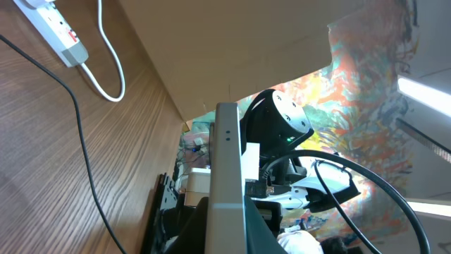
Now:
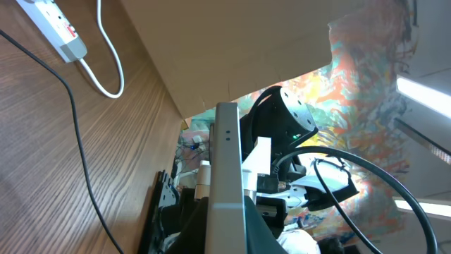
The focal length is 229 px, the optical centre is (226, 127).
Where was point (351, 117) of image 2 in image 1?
[352, 118]
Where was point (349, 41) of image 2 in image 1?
[349, 42]
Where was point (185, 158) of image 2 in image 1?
[187, 160]
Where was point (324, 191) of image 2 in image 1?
[325, 192]
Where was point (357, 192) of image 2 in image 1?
[359, 193]
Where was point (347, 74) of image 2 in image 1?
[347, 75]
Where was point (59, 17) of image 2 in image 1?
[61, 22]
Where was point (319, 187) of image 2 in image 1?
[320, 188]
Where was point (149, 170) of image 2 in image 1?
[150, 173]
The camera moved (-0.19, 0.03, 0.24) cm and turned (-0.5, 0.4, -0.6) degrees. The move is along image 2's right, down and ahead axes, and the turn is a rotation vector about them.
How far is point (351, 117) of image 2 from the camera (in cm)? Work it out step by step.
Match in image 1: (352, 118)
Lens distortion: small
With the camera's turn undone = (352, 118) rotated by (0.5, -0.4, 0.6) degrees = (350, 117)
Shift in x = 350 - 351 = -1 px, too small to triangulate
Depth by eye: about 260.4 cm
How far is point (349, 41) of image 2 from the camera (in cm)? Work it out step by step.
Match in image 1: (349, 42)
Lens distortion: small
With the camera's turn undone = (349, 42) rotated by (0.5, -0.4, 0.6) degrees = (348, 41)
Shift in x = 348 - 349 = -1 px, too small to triangulate
Depth by eye: about 220.5 cm
